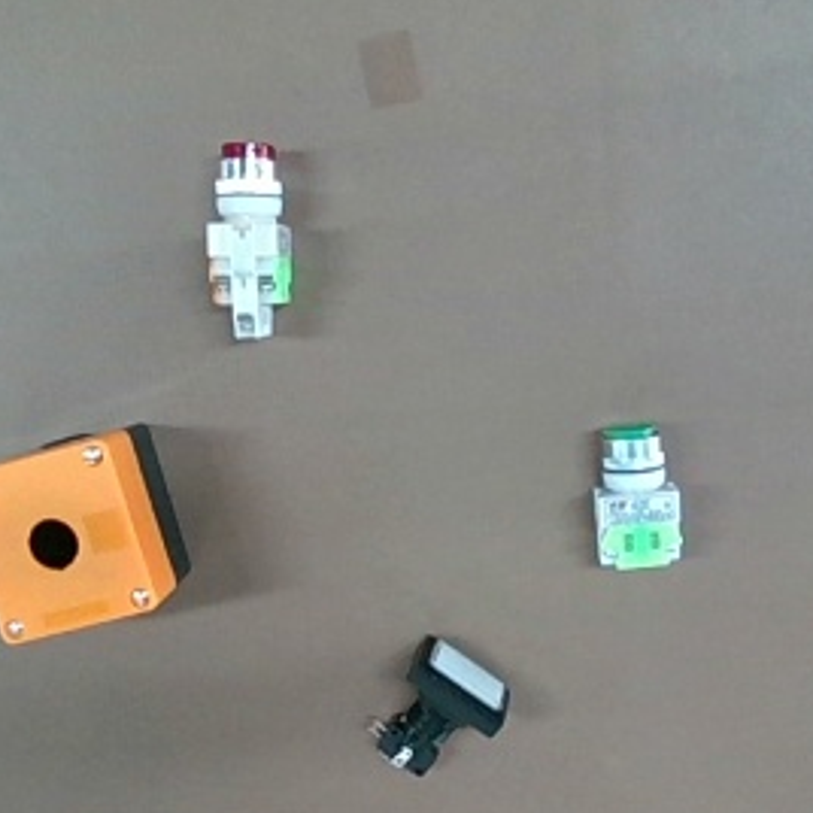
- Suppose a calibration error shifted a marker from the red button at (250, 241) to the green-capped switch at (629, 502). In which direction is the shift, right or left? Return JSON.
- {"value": "right"}
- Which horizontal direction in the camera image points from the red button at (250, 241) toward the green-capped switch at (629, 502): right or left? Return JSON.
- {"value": "right"}
